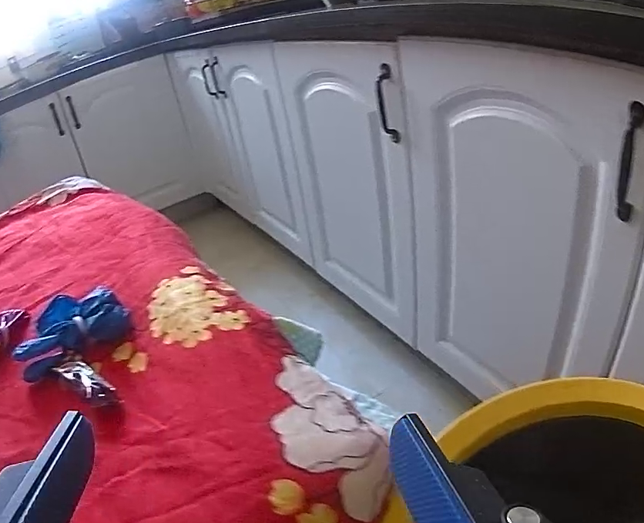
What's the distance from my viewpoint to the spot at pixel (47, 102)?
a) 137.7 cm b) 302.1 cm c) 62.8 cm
a
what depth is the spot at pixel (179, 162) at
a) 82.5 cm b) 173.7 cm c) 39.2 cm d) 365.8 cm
b
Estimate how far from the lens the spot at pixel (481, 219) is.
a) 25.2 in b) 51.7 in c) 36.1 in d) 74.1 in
a
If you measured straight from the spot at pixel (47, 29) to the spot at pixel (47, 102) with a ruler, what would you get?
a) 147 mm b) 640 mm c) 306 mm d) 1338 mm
b
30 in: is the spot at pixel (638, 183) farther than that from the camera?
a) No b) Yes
a
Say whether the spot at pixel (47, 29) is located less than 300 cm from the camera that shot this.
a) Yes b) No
a
